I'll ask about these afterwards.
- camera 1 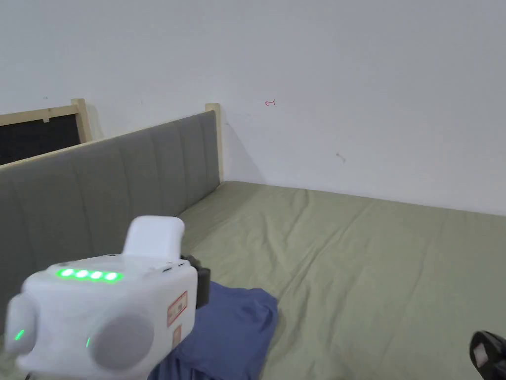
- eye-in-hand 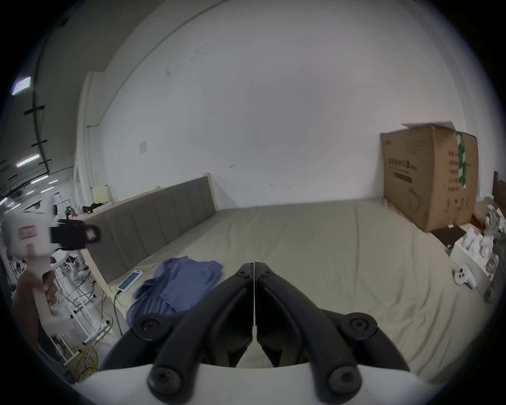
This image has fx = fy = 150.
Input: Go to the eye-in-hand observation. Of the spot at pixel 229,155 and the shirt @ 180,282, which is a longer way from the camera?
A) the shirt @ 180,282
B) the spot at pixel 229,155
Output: B) the spot at pixel 229,155
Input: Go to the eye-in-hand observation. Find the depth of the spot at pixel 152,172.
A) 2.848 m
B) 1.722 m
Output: B) 1.722 m
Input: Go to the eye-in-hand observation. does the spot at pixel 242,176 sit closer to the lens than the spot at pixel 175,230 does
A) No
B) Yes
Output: A) No
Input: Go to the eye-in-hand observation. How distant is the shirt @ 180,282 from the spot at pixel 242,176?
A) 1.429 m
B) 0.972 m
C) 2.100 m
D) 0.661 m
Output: B) 0.972 m
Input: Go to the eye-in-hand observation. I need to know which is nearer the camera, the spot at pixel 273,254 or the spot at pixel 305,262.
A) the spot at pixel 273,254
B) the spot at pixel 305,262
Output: B) the spot at pixel 305,262
